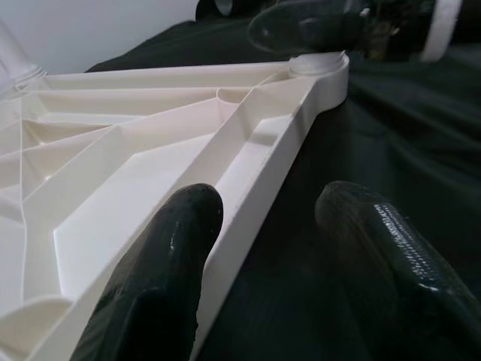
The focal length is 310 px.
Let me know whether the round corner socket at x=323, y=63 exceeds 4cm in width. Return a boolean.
False

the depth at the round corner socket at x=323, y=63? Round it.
The depth is 24cm.

